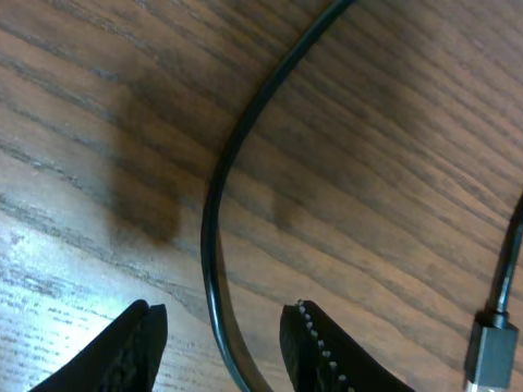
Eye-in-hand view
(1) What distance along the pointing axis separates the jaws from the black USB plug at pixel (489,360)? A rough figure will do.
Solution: About 3 cm.
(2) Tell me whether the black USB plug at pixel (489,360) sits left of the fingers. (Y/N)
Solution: N.
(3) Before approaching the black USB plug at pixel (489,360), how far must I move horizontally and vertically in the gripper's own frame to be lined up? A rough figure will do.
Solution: 12 cm right, 6 cm down.
